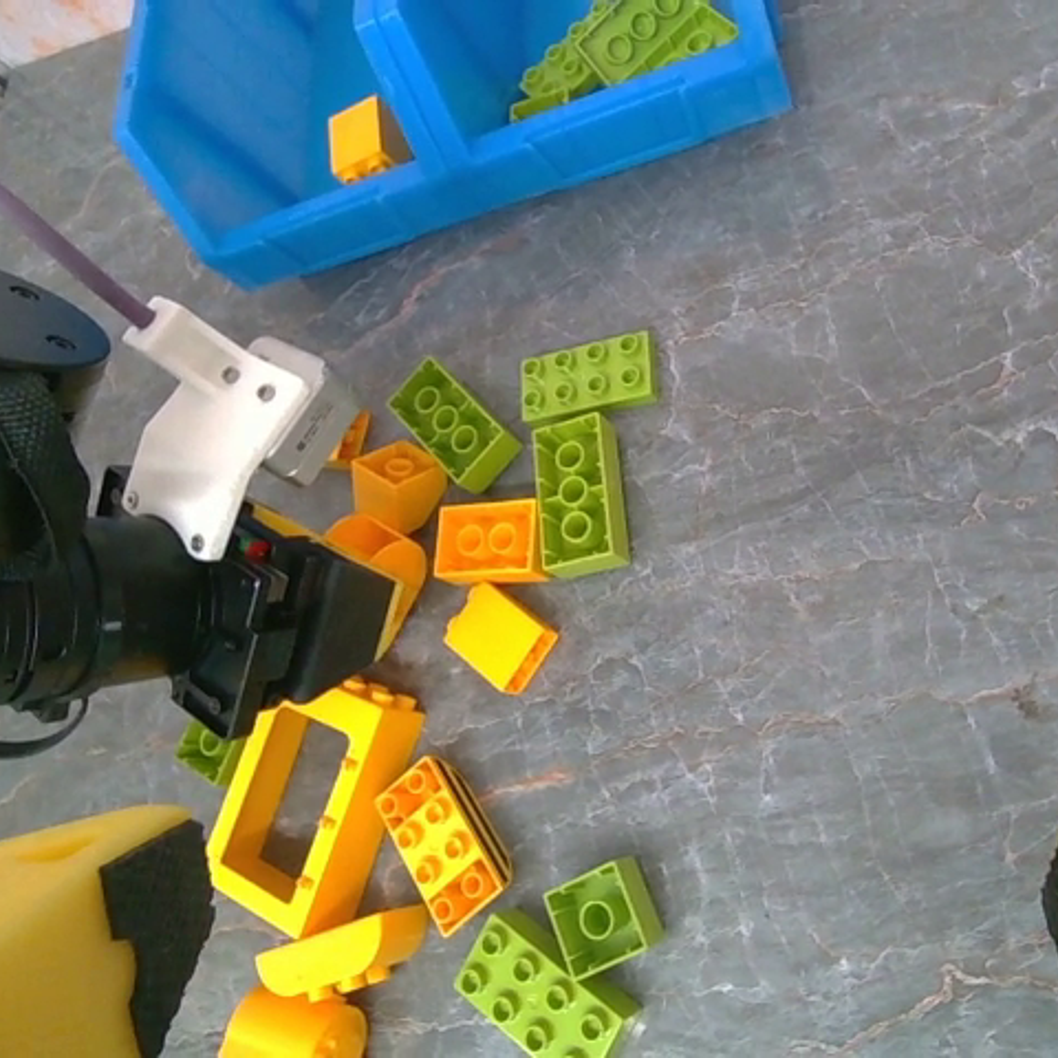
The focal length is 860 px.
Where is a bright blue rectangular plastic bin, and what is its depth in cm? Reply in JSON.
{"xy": [230, 89], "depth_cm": 46.5}
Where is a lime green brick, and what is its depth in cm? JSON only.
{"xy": [607, 373], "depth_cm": 38.6}
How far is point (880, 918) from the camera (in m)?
0.293
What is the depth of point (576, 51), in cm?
43.9
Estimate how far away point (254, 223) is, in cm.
43.6
